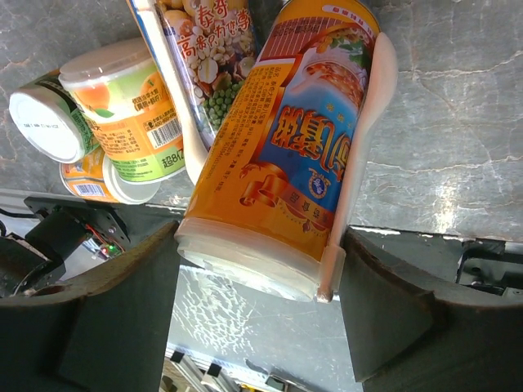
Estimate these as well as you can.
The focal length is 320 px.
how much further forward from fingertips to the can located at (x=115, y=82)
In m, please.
0.098 meters
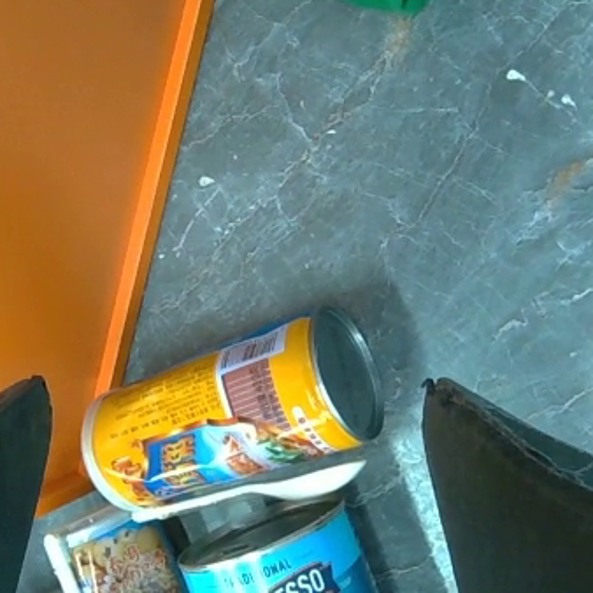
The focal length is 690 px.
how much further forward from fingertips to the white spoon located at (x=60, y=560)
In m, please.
0.049 meters
